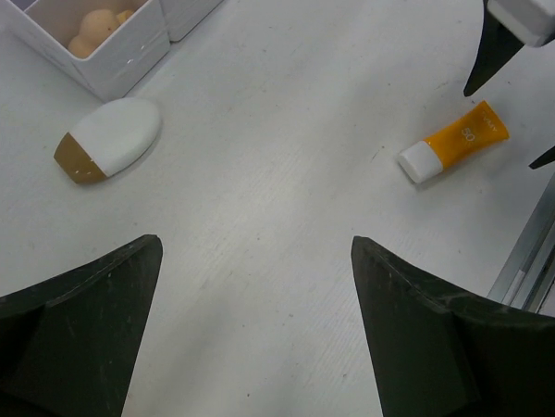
### If you faced the camera, which of your ears, right or left, would be nearer to the orange-white tube?
left

### Which vertical edge of the picture, left or right, is furthest from the orange-white tube?
left

